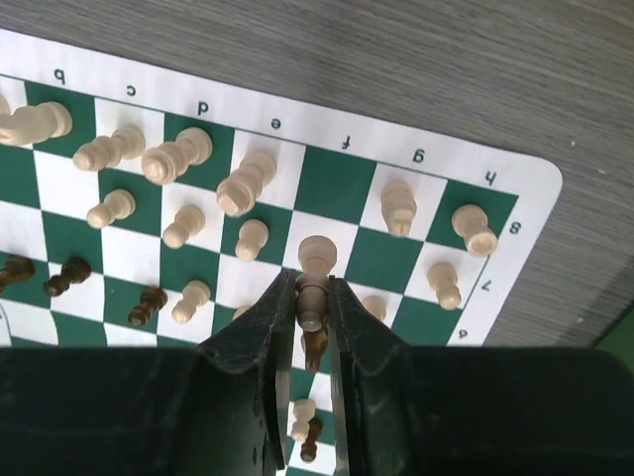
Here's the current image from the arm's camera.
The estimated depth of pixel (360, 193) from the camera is 20.4 centimeters.
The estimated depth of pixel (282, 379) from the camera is 9.4 centimeters.
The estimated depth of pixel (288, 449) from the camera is 30.4 centimeters.
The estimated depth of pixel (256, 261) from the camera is 22.8 centimeters.
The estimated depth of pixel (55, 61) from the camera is 19.0 centimeters.
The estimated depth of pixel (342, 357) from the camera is 7.4 centimeters.
